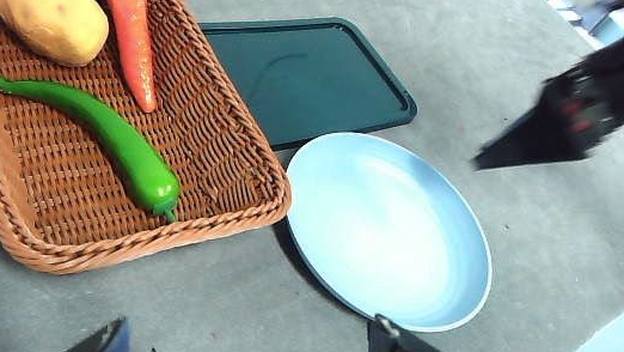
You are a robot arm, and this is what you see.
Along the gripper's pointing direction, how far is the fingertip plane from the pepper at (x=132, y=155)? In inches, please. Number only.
9.8
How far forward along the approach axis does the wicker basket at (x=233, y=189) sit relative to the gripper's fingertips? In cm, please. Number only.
27.2
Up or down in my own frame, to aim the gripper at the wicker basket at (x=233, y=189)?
down
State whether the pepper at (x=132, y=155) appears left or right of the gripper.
left
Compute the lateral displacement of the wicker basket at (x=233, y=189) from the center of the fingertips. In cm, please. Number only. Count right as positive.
-1.2
